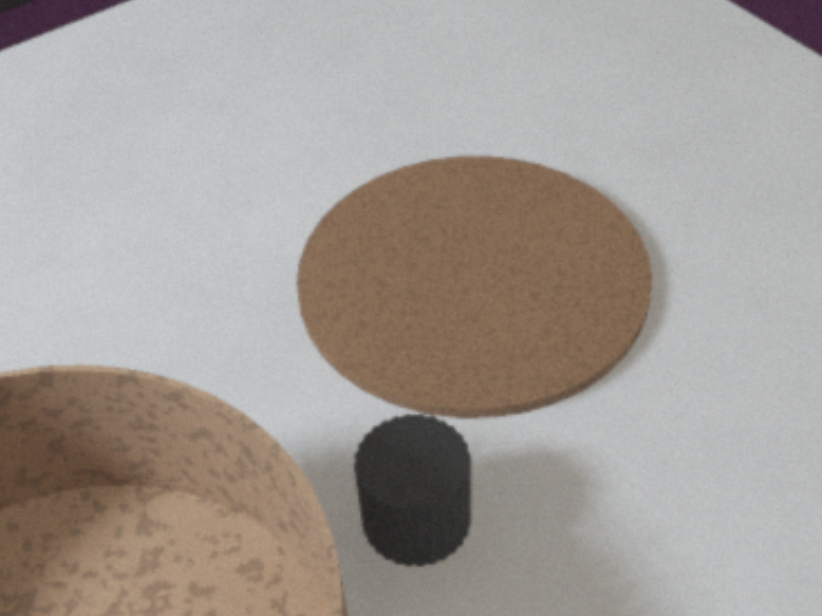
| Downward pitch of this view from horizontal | 47° |
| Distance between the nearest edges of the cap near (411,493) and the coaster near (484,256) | 0.018 m |
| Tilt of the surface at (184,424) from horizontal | 90° |
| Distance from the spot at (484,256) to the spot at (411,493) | 0.095 m |
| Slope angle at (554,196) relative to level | 0° |
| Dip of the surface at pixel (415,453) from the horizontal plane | 0° |
